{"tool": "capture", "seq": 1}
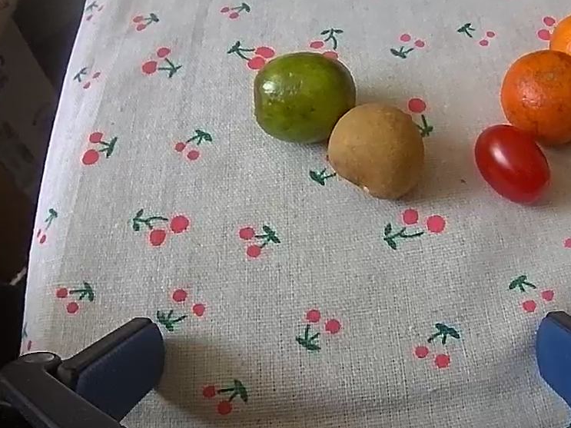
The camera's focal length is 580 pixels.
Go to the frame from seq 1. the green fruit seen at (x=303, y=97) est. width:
3.1 centimetres
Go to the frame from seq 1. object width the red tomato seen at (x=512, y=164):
2.6 centimetres
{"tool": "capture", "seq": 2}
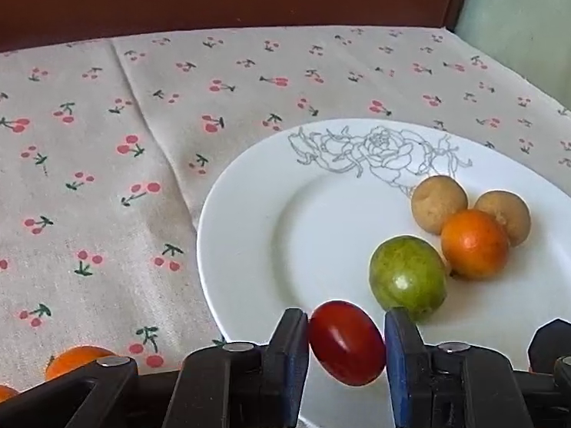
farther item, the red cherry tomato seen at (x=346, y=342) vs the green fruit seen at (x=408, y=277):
the green fruit
